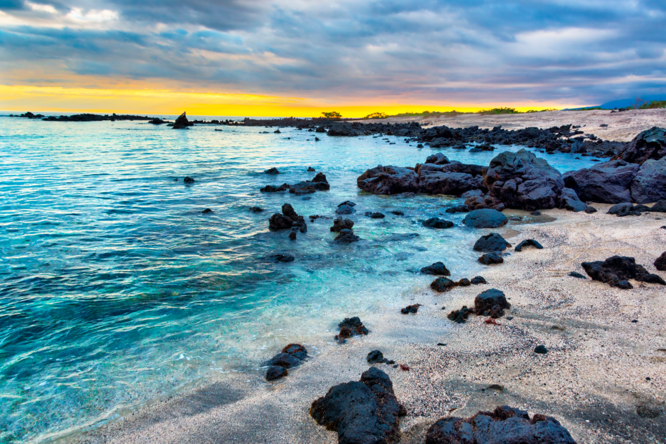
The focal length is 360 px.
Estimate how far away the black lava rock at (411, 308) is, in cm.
575.8
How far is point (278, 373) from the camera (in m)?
4.293
